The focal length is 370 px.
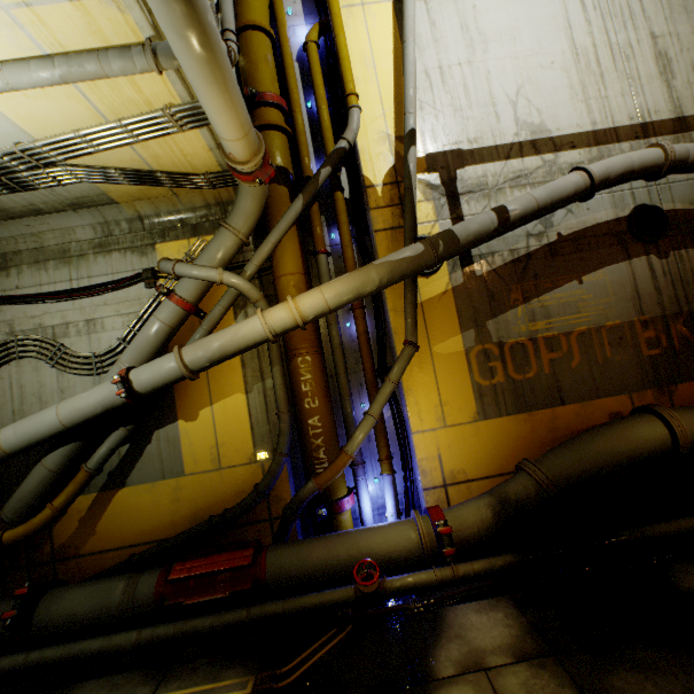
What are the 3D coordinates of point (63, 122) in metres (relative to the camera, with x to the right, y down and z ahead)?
(-3.71, -2.95, 4.82)

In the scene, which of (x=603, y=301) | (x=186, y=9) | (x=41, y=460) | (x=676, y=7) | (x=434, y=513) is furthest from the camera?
(x=676, y=7)

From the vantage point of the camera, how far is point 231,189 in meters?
7.03

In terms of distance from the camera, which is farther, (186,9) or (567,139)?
(567,139)

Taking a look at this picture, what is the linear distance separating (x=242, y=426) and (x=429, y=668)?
4577 mm

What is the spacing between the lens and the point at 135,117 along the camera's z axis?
4.79m

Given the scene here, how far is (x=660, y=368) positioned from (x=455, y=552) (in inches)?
220

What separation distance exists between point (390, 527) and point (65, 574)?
593cm

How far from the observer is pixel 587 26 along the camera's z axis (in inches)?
304

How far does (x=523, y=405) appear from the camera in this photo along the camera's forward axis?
7.07m

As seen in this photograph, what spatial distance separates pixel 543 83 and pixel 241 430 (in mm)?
9471

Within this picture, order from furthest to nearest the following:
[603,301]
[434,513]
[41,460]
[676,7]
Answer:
1. [676,7]
2. [603,301]
3. [41,460]
4. [434,513]

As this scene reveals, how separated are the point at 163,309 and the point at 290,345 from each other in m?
2.28

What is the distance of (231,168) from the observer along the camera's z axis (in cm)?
562

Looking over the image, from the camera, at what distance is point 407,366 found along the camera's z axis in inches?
280

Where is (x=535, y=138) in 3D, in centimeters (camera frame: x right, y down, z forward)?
(393, -436, 751)

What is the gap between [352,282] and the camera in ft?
19.6

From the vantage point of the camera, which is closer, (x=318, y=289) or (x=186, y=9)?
(x=186, y=9)

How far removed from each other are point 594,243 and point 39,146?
9.50m

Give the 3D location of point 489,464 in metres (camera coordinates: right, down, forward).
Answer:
(2.71, 2.22, 6.97)

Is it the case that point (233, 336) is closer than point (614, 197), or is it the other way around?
point (233, 336)

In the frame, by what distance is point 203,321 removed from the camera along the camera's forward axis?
6.77m

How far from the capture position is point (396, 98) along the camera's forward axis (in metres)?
7.55
